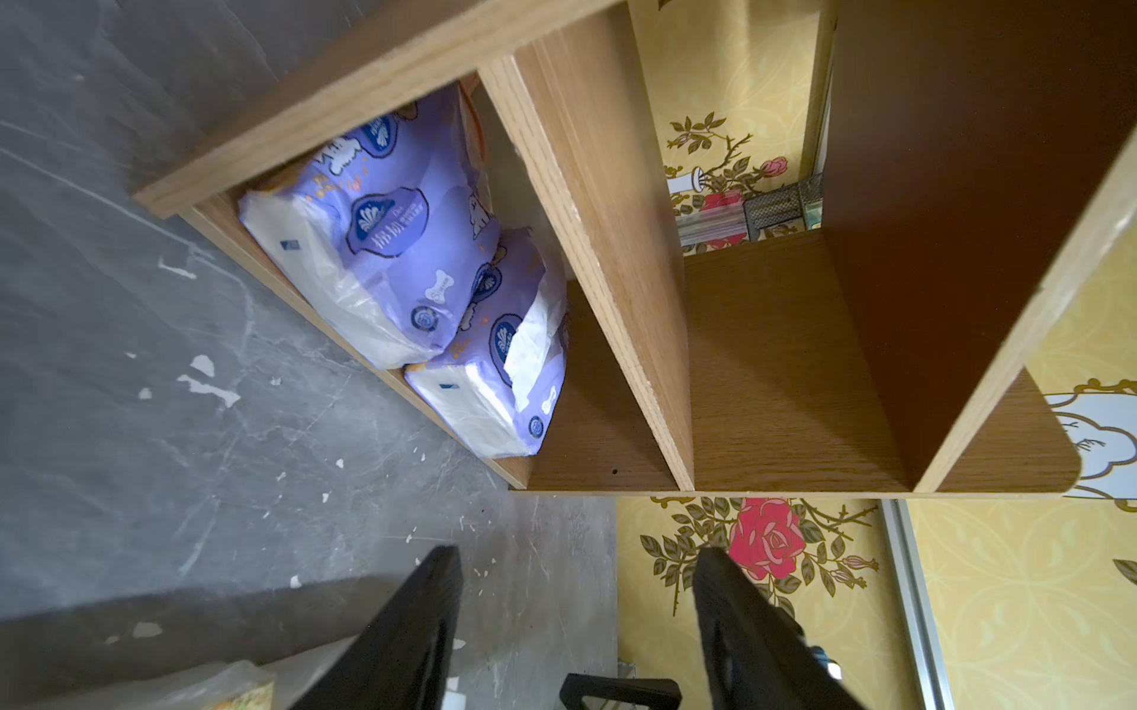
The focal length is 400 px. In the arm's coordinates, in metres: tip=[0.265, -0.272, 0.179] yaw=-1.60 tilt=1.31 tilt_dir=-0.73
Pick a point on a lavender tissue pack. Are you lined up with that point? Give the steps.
Lavender tissue pack: pixel (376, 228)
Going straight down, the gripper lands at: (167, 545)
Error right in the picture ≈ 0.012 m
Error up in the picture ≈ 0.129 m
Picture right, in the arm's axes = (cos(yaw), sin(yaw)) = (cos(-1.60), sin(-1.60)) = (-0.029, -1.000)
Picture up, in the arm's axes = (-sin(yaw), cos(yaw)) = (1.000, -0.029)
Move = error right × picture right + error up × picture up = 0.012 × (-0.029, -1.000) + 0.129 × (1.000, -0.029) = (0.129, -0.016) m
Target = tip + move = (0.265, -0.272) + (0.129, -0.016) = (0.394, -0.288) m
Distance to move = √(0.129² + (-0.016)²) = 0.130 m
Lined up (within 0.02 m)? 0.130 ≥ 0.02, so no
